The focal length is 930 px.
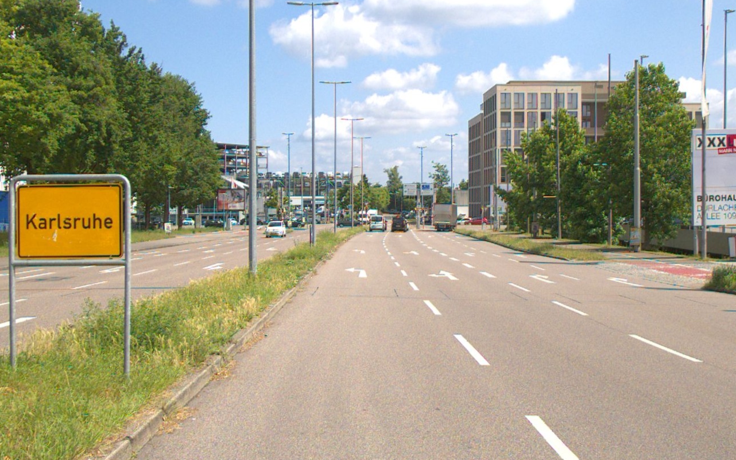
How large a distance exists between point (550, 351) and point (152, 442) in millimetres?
6421

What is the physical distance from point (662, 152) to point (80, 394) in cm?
4761

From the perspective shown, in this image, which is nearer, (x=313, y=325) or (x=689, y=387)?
(x=689, y=387)

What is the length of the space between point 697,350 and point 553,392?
14.5ft

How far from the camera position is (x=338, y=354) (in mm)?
10826

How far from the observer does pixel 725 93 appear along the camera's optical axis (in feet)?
186

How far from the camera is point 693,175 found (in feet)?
140

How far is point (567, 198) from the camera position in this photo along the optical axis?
6554 cm

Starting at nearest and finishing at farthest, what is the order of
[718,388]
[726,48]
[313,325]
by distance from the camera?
[718,388], [313,325], [726,48]

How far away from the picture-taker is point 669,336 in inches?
537

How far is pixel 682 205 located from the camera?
5188cm

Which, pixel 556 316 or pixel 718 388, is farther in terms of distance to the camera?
pixel 556 316

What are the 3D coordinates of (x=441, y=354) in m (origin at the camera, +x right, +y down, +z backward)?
(0.88, 1.41, -11.01)

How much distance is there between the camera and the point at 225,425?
22.4 feet

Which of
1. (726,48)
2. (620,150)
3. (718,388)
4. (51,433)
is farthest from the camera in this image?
(726,48)

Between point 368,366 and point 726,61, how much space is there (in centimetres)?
5275

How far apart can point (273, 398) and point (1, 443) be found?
3.05 metres

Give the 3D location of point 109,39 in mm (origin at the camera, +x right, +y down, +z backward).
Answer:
(-17573, -12344, -63310)

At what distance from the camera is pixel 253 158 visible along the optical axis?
826 inches

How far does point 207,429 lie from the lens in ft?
22.0

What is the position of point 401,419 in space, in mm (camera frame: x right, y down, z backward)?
(256, 1395, -7148)

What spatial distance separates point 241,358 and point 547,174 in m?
68.3

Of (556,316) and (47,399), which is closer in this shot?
(47,399)
